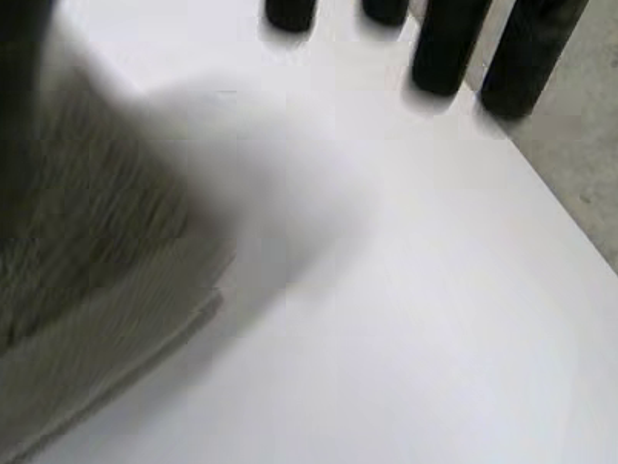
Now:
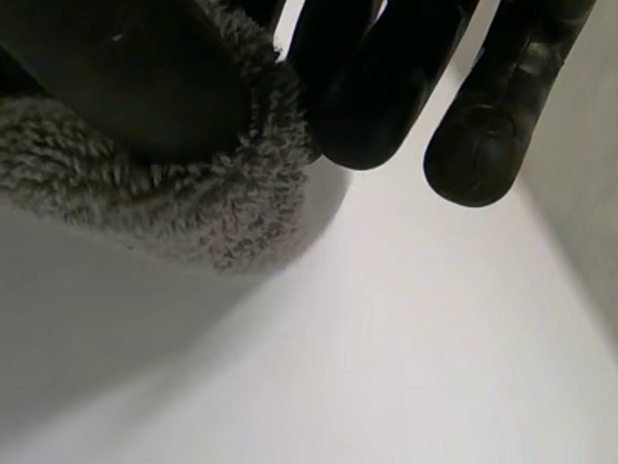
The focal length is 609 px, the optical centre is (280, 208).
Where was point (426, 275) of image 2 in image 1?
[338, 185]
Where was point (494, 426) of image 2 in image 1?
[450, 363]
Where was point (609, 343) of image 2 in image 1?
[589, 242]
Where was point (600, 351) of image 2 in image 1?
[579, 252]
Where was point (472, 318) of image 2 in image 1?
[409, 232]
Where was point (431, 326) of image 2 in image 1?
[348, 248]
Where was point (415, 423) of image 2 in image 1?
[330, 381]
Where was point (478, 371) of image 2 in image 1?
[422, 296]
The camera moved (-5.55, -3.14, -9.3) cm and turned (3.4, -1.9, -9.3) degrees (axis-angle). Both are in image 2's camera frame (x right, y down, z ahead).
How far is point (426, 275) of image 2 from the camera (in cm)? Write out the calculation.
In image 1: (338, 185)
Lens distortion: small
Corrected for the turn = (338, 185) rotated by (-3.4, 1.9, 9.3) degrees = (358, 232)
Shift in x = 358 - 426 = -68 px
Pixels from centre = 358 - 280 = 78 px
Depth = (focal length × move right - pixels from centre × move ahead) / shift = (609 × (-5.55) - 78 × (-9.3)) / (-68) = (-3379.95 - (-725.4)) / (-68) = -2654.55 / (-68) = 39.0 cm
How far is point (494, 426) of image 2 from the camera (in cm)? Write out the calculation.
In image 1: (450, 363)
Lens distortion: small
Corrected for the turn = (450, 363) rotated by (-3.4, 1.9, 9.3) degrees = (444, 432)
Shift in x = 444 - 494 = -50 px
Pixels from centre = 444 - 280 = 164 px
Depth = (focal length × move right - pixels from centre × move ahead) / shift = (609 × (-5.55) - 164 × (-9.3)) / (-50) = (-3379.95 - (-1525.2)) / (-50) = -1854.75 / (-50) = 37.1 cm
